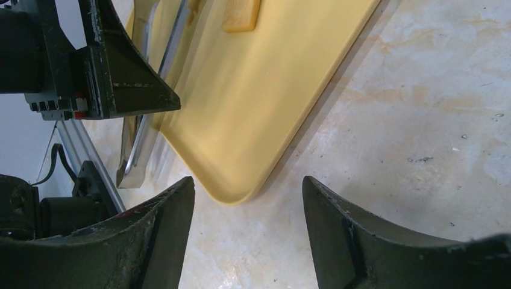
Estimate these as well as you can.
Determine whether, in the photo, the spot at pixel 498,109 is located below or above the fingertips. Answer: above
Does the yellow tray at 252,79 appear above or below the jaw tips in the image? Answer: above
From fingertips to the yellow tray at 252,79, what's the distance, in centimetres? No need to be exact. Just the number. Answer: 10
